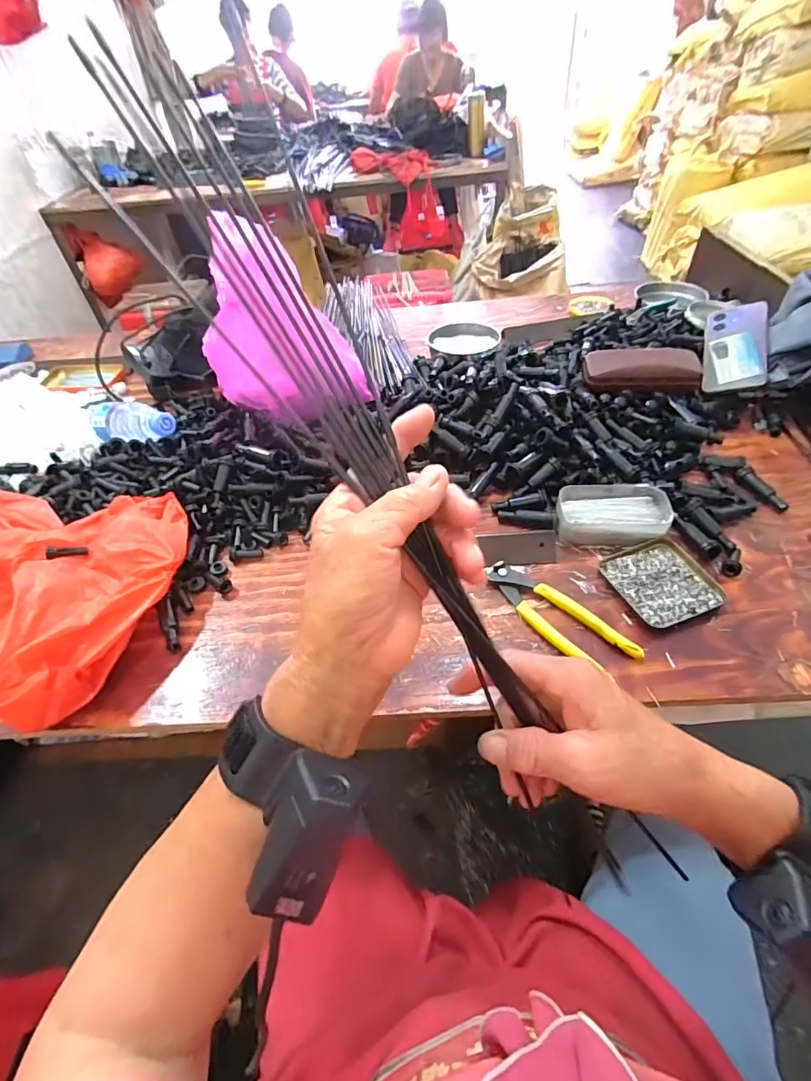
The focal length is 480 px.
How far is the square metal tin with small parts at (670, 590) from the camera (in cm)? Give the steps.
Opposite edges: (599, 565), (725, 602)
Real span parallel to the image plane ≈ 14.0 cm
Span in the image = √((725 − 599)² + (602 − 565)²) = 131 px
Depth = focal length × real span ÷ span in the image = 480 × 14.0 ÷ 131 = 51.3 cm
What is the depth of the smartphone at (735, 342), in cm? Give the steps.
Opposite edges: (734, 306), (734, 391)
Real span parallel to the image plane ≈ 12.5 cm
Span in the image = 391 − 306 = 85 px
Depth = focal length × real span ÷ span in the image = 480 × 12.5 ÷ 85 = 70.6 cm
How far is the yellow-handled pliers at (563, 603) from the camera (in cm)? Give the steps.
Opposite edges: (501, 562), (639, 660)
Real span parallel to the image plane ≈ 17.3 cm
Span in the image = √((639 − 501)² + (660 − 562)²) = 169 px
Depth = focal length × real span ÷ span in the image = 480 × 17.3 ÷ 169 = 49.1 cm
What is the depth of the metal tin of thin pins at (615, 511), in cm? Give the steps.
Opposite edges: (555, 515), (674, 515)
Real span parallel to the image plane ≈ 13.9 cm
Span in the image = 674 − 555 = 119 px
Depth = focal length × real span ÷ span in the image = 480 × 13.9 ÷ 119 = 56.1 cm
